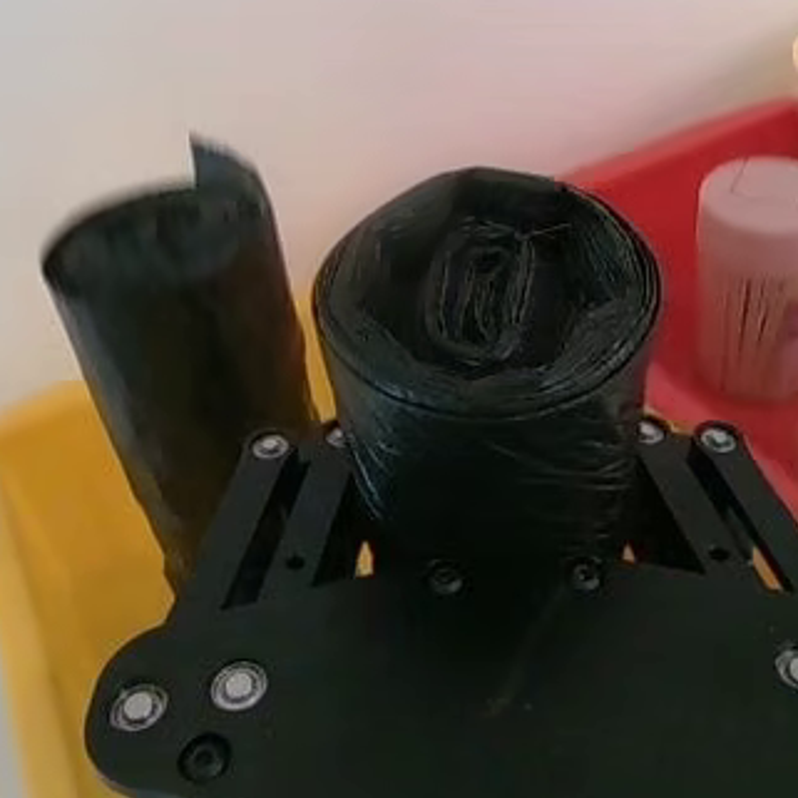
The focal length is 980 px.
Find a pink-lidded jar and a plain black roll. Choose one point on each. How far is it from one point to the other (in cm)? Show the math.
Pink-lidded jar: pixel (769, 217), depth ≈ 33.6 cm
Plain black roll: pixel (488, 304), depth ≈ 12.1 cm
Offset in the image plane ≈ 10.2 cm
Depth offset = 33.6 - 12.1 = 21.5 cm
Total distance = √(offset in the image plane² + depth offset²) = √(10.2² + 21.5²) = 23.8 cm
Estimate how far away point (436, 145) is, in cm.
42.8
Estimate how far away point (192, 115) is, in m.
0.362
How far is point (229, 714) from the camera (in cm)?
10.1
